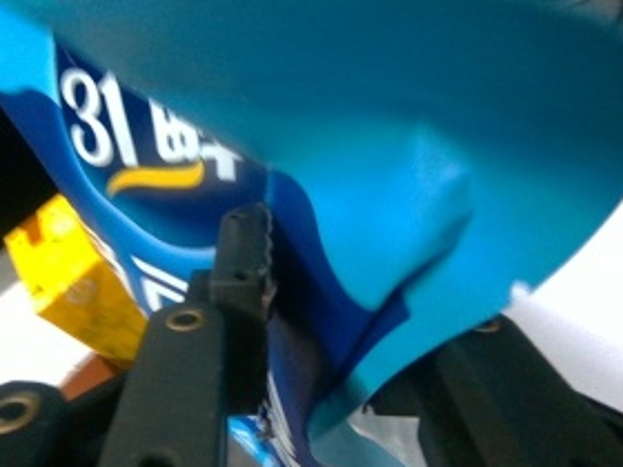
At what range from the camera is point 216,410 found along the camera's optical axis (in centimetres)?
5.5

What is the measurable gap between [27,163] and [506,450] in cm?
122.7

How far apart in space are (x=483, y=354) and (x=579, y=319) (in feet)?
0.73

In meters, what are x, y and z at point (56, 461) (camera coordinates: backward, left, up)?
(-0.053, 0.029, -0.026)

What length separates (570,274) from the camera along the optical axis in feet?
0.90

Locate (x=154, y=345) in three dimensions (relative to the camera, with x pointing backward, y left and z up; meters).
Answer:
(-0.065, 0.022, -0.015)

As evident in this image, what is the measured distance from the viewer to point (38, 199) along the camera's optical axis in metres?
1.13

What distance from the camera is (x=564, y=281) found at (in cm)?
27.4

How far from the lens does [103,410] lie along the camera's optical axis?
0.06 meters

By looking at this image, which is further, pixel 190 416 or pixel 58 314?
pixel 58 314

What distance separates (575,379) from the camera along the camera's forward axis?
245 mm

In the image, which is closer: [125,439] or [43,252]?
[125,439]

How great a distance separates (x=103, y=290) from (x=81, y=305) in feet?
0.04

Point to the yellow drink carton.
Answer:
[72, 276]

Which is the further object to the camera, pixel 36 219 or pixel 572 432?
pixel 36 219

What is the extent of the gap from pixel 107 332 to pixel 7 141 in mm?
967

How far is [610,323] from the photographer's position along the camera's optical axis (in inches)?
10.06

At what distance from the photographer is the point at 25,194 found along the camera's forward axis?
110.0 centimetres
